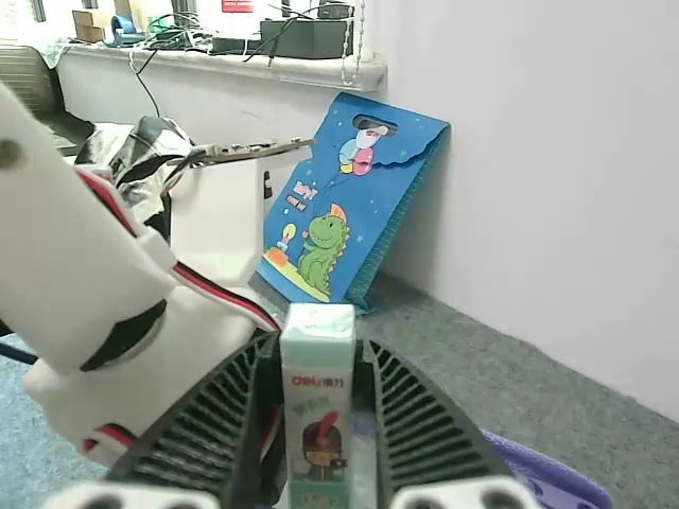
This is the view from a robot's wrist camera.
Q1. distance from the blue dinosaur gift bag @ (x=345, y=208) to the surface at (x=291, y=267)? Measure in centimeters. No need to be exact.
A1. From the blue dinosaur gift bag @ (x=345, y=208) to the surface at (x=291, y=267) it is 10 cm.

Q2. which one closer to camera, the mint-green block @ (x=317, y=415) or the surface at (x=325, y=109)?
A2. From the camera's viewpoint, the closer of the mint-green block @ (x=317, y=415) and the surface at (x=325, y=109) is the mint-green block @ (x=317, y=415).

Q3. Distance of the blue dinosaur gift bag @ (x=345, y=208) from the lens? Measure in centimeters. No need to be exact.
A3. The distance from the camera to the blue dinosaur gift bag @ (x=345, y=208) is 60 cm.

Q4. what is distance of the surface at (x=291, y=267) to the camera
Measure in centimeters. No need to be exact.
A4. The camera sees the surface at (x=291, y=267) at a depth of 62 cm.

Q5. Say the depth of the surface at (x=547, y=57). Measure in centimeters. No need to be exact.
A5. The distance between the lens and the surface at (x=547, y=57) is 45 cm.

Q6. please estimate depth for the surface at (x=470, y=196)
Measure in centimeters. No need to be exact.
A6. The distance between the lens and the surface at (x=470, y=196) is 54 cm.

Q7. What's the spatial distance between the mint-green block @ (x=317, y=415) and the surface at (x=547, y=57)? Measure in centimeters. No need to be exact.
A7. The mint-green block @ (x=317, y=415) and the surface at (x=547, y=57) sit about 44 cm from each other.

